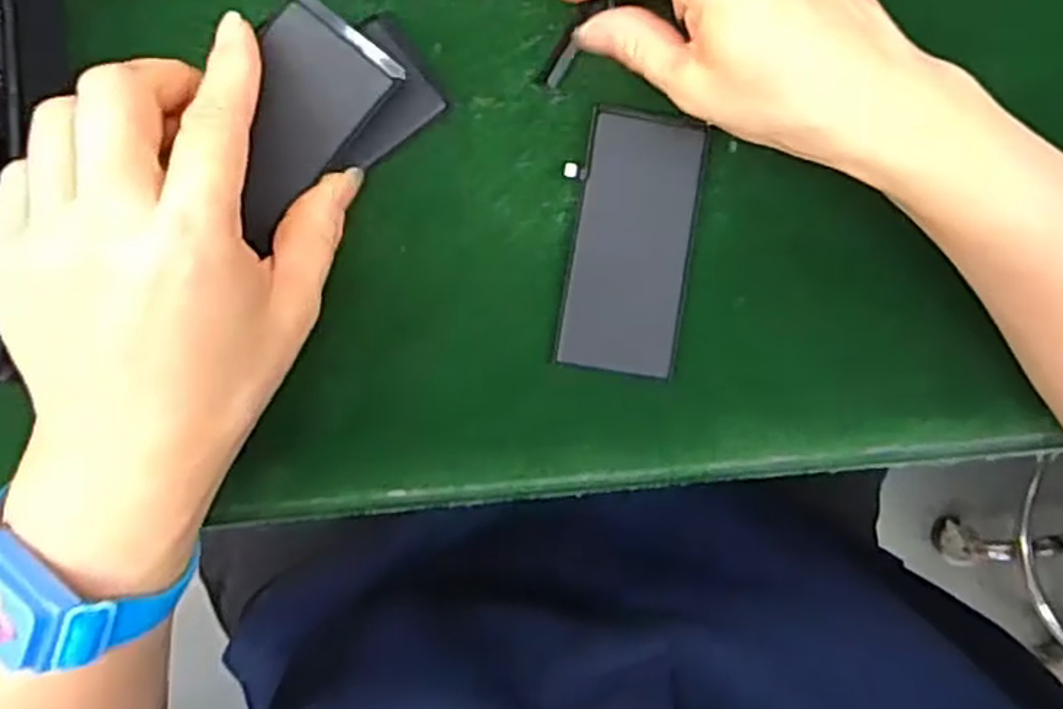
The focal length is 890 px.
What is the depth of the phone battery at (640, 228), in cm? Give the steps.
Edges: (650, 114), (609, 373)
Actual size: about 9.9 cm
Apparent size = sqrt((650 - 609)^2 + (373 - 114)^2) = 262 px
Depth = focal length * actual size / apparent size = 890 * 9.9 / 262 = 33.6 cm
